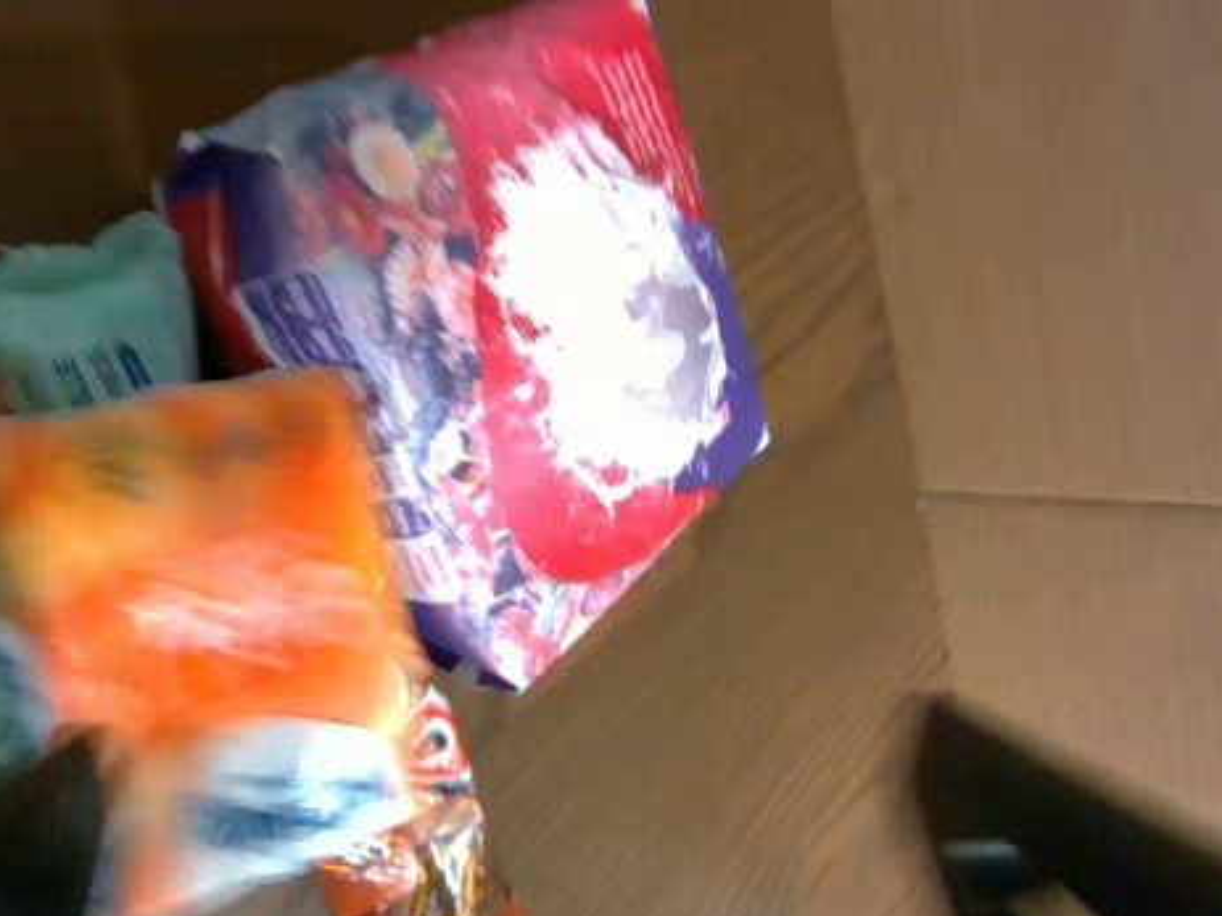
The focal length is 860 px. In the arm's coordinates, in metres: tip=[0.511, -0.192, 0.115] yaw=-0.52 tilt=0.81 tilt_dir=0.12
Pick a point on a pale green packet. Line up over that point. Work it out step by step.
Pale green packet: at (19, 370)
Going straight down, the gripper lands at: (288, 704)
Offset right in the image ~ -0.032 m
Offset up in the image ~ 0.051 m
Image right, in the arm's axes = (cos(yaw), sin(yaw)) = (cos(-0.52), sin(-0.52)) = (0.868, -0.497)
Image up, in the arm's axes = (-sin(yaw), cos(yaw)) = (0.497, 0.868)
Move = offset right * image right + offset up * image up = -0.032 * (0.868, -0.497) + 0.051 * (0.497, 0.868) = (-0.002, 0.060) m
Goal = tip + move = (0.511, -0.192) + (-0.002, 0.060) = (0.509, -0.132) m
Distance to move = sqrt((-0.002)**2 + 0.060**2) = 0.060 m
Lined up before moving (within 0.02 m)? 0.060 >= 0.02, so no
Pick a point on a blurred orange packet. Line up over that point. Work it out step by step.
Blurred orange packet: at (191, 621)
Going straight down, the gripper lands at: (288, 704)
Offset right in the image ~ -0.015 m
Offset up in the image ~ 0.014 m
Image right, in the arm's axes = (cos(yaw), sin(yaw)) = (cos(-0.52), sin(-0.52)) = (0.868, -0.497)
Image up, in the arm's axes = (-sin(yaw), cos(yaw)) = (0.497, 0.868)
Move = offset right * image right + offset up * image up = -0.015 * (0.868, -0.497) + 0.014 * (0.497, 0.868) = (-0.006, 0.020) m
Goal = tip + move = (0.511, -0.192) + (-0.006, 0.020) = (0.505, -0.172) m
Distance to move = sqrt((-0.006)**2 + 0.020**2) = 0.021 m
Lined up before moving (within 0.02 m)? 0.021 >= 0.02, so no
